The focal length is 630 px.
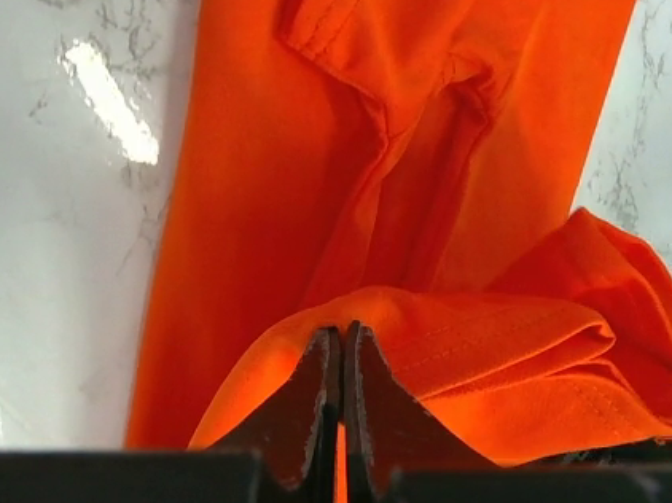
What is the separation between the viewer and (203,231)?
22.3 centimetres

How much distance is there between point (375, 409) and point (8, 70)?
153mm

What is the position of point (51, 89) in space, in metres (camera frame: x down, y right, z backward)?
(-0.048, -0.085, -0.187)

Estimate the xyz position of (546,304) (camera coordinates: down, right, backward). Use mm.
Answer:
(16, 62, -181)

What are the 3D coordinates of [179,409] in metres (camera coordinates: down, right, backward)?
(0.061, -0.060, -0.238)

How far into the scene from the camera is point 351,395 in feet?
0.32

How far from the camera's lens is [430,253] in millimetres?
276

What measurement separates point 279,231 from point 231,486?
0.682 ft

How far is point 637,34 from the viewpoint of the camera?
338 mm

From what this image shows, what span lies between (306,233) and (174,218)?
53 mm

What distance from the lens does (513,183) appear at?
0.993ft

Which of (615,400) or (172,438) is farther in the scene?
(172,438)

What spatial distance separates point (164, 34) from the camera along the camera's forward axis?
200 mm

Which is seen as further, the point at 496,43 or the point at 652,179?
the point at 652,179

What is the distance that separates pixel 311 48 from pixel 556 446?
155 mm

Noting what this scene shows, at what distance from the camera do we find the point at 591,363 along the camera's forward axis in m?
0.19

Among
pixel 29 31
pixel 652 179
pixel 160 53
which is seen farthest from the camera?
pixel 652 179

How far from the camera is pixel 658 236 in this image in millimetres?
421

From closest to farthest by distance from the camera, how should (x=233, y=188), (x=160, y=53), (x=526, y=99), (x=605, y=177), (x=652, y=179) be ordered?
(x=160, y=53) → (x=233, y=188) → (x=526, y=99) → (x=605, y=177) → (x=652, y=179)

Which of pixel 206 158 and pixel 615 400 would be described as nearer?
pixel 615 400

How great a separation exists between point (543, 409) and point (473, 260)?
0.12 metres

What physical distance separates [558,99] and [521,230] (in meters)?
0.07

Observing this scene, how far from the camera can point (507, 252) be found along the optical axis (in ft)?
1.04
